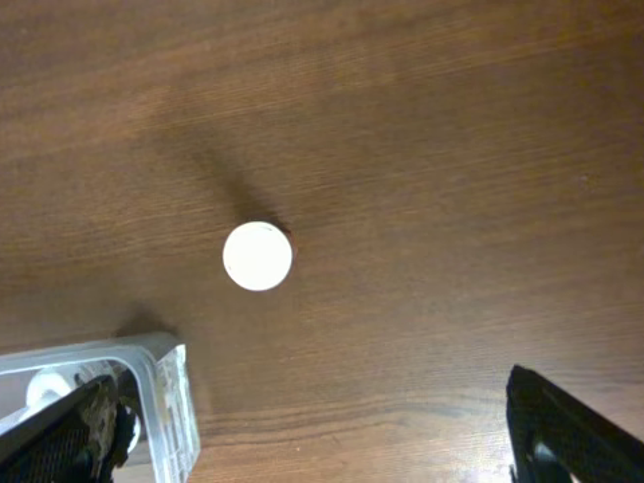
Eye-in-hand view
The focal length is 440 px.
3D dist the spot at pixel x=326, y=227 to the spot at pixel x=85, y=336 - 224 millimeters
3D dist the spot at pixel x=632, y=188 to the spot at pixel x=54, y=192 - 473 millimeters
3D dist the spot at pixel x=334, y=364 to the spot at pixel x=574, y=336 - 194 millimeters
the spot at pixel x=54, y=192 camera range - 353 millimeters
